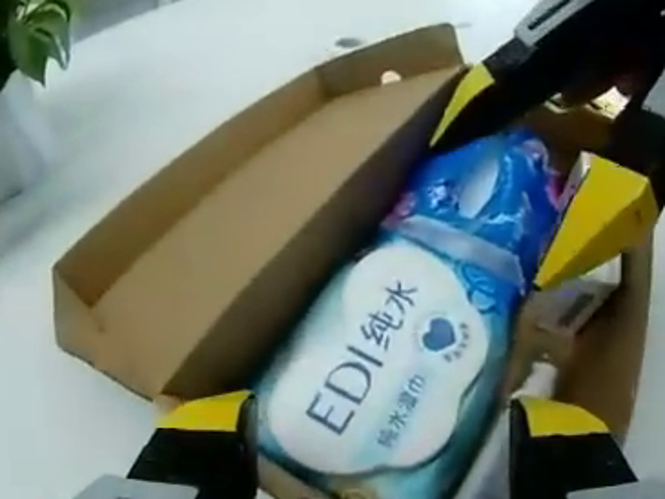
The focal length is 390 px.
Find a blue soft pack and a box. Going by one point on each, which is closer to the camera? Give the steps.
Blue soft pack: at (376, 399), depth ≈ 14.6 cm
Box: at (194, 279), depth ≈ 17.2 cm
Compare the depths: 14.6 < 17.2
Closer to the camera: blue soft pack
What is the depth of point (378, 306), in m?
0.170
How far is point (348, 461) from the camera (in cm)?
13.1
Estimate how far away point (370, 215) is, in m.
0.216
